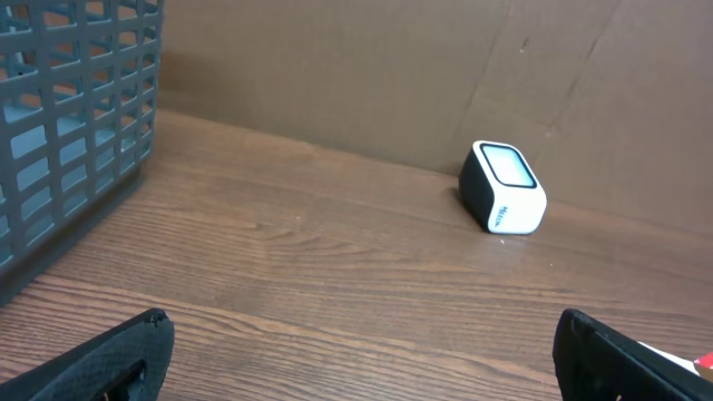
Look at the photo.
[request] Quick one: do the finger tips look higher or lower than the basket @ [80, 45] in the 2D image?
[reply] Lower.
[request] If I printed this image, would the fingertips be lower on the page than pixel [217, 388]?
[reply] No.
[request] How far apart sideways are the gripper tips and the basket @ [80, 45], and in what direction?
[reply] 18.1 centimeters to the left.
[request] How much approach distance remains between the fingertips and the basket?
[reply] 18.5 centimeters.
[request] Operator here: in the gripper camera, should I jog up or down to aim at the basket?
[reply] Up.
